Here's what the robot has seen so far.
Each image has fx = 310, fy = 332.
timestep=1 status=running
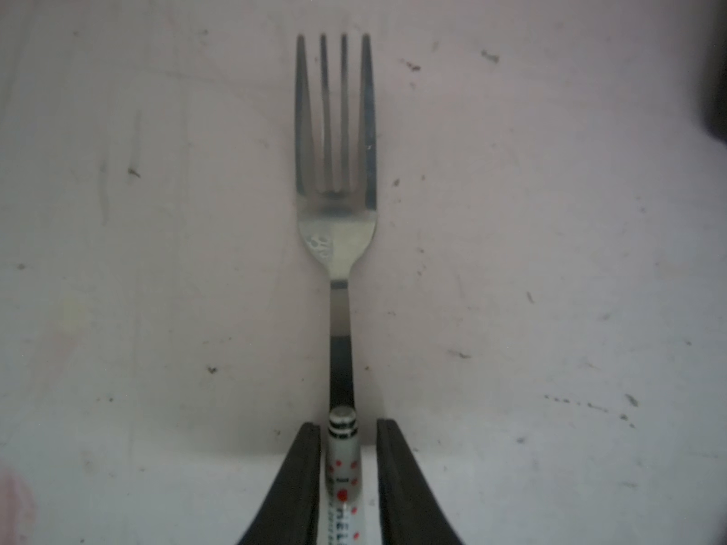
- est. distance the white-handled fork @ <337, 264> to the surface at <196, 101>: 59mm
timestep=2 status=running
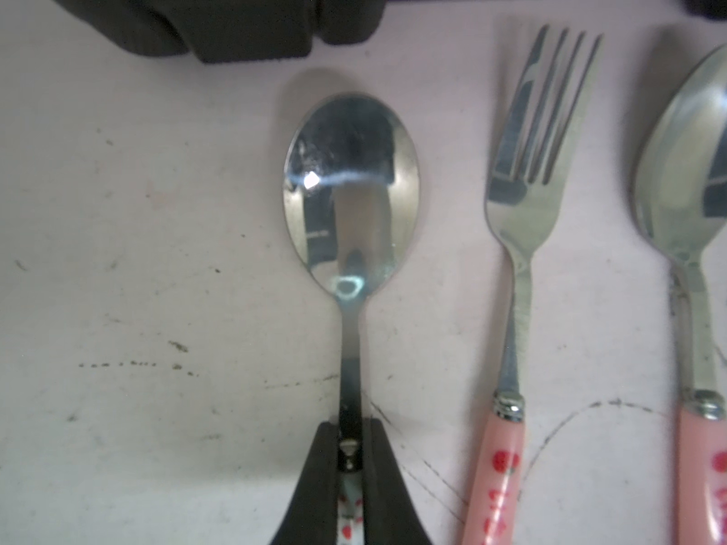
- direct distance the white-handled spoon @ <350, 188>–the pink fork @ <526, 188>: 53mm
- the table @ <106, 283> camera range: 85mm
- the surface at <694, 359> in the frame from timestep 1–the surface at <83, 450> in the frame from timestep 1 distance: 199mm
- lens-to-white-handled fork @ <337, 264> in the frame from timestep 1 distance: 91mm
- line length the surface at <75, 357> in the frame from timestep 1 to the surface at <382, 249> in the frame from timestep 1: 99mm
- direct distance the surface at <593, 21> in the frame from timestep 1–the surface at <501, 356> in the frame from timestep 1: 96mm
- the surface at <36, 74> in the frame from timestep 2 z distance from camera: 77mm
